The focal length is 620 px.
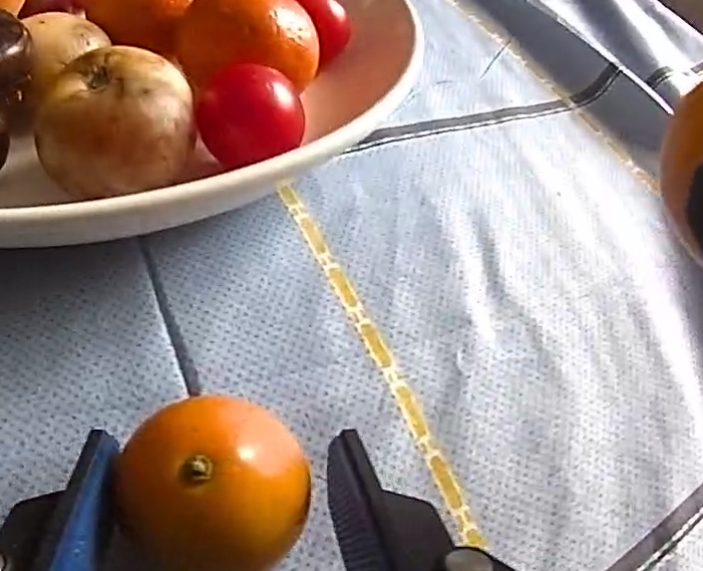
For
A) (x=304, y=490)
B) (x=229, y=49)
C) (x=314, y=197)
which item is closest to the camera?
(x=304, y=490)

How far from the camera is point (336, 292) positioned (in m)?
0.174

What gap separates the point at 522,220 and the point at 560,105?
0.310 ft

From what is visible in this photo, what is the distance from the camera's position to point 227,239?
0.177 meters

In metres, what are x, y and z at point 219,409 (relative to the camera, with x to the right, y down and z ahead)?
(-0.023, 0.022, 0.104)

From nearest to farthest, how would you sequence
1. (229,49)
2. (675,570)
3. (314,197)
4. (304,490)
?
(304,490) < (675,570) < (229,49) < (314,197)

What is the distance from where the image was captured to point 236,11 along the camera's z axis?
6.81 inches

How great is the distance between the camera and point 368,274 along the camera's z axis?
181 mm

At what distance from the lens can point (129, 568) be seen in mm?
114

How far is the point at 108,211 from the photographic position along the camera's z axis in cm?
12.7

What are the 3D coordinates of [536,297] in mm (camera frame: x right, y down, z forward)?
(59, 4, 191)

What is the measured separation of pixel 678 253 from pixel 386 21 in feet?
0.479

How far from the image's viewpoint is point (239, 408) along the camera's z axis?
10.6cm

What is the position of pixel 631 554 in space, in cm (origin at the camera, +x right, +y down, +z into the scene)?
(7.8, 6.9, 14.2)

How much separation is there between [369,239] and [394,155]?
0.046m

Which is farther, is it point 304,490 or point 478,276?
point 478,276

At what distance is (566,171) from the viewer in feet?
0.787

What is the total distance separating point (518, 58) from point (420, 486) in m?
0.234

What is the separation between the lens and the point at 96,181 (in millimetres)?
143

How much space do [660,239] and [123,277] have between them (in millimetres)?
199

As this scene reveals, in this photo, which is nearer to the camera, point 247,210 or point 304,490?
point 304,490

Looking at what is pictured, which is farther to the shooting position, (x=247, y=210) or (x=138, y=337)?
(x=247, y=210)

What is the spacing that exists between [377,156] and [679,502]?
152 mm
